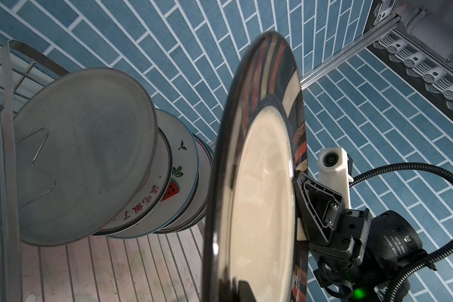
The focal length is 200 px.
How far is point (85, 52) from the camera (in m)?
0.423
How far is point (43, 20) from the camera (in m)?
0.360
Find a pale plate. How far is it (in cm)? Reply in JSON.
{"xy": [171, 206], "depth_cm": 30.8}
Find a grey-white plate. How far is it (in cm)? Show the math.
Position in the image: (85, 127)
Edge pixels: (82, 70), (91, 234)
Size in pixels = √((91 - 82)² + (234 - 70)²) = 164 px
Real size ≈ 19.6 cm
Distance from the camera = focal length · real size / size in pixels = 200 · 19.6 / 164 = 23.9 cm
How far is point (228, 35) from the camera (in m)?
0.525
